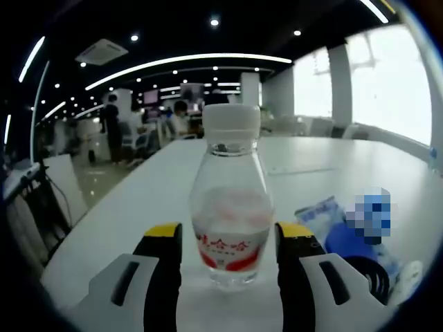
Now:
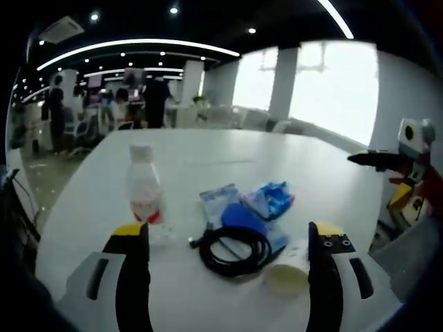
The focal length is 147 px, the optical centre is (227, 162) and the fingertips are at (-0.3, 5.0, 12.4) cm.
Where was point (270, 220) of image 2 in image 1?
[379, 243]
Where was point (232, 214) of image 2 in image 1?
[338, 237]
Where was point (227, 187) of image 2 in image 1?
[327, 202]
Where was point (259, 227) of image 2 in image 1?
[369, 252]
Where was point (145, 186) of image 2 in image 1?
[223, 201]
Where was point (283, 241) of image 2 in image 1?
[394, 268]
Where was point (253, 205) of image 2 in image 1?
[361, 224]
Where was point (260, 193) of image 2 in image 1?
[368, 209]
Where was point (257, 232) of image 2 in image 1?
[372, 260]
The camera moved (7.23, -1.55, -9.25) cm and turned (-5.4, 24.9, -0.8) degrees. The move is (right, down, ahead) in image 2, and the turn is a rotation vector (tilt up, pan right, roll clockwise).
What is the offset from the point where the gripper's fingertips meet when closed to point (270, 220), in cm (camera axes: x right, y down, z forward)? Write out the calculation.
Match in image 1: (379, 243)
Lens distortion: too large to triangulate
Estimated depth ≈ 30.0 cm
Right of the camera ≈ 9.8 cm
Down from the camera ≈ 13.1 cm
Offset = (right, down, depth) − fingertips = (9.8, 13.1, 30.0) − (-0.3, 5.0, 12.4) = (10.1, 8.1, 17.6) cm
Between the fingers? no
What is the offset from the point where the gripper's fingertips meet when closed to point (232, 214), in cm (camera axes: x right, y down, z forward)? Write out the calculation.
Match in image 1: (338, 237)
Lens distortion: too large to triangulate
Estimated depth ≈ 30.4 cm
Right of the camera ≈ 1.2 cm
Down from the camera ≈ 11.2 cm
Offset = (right, down, depth) − fingertips = (1.2, 11.2, 30.4) − (-0.3, 5.0, 12.4) = (1.5, 6.2, 18.0) cm
Between the fingers? no
